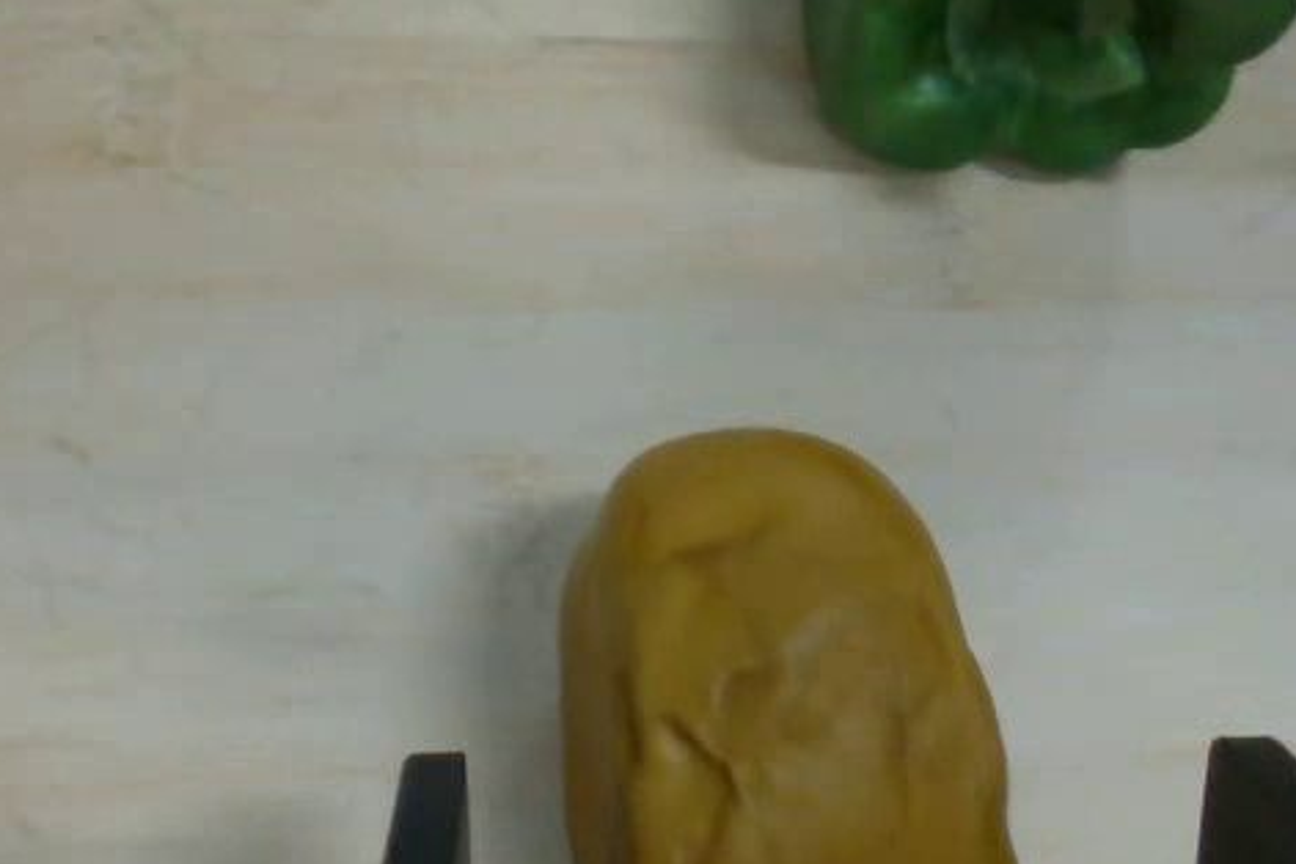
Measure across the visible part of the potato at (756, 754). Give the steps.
Actual span ≈ 5.1 cm
Endpoints: (564, 781), (997, 721)
Span in pixels = sqrt((997 - 564)^2 + (781 - 721)^2) = 437 px
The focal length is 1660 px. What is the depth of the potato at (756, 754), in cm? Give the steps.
Distance from the camera = focal length * actual span / span in pixels = 1660 * 5.1 / 437 = 19.4 cm
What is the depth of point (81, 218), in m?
0.25
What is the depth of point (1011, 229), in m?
0.27
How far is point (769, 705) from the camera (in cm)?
18.2
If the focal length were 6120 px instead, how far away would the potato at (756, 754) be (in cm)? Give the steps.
Distance from the camera = focal length * actual span / span in pixels = 6120 * 5.1 / 437 = 71.4 cm
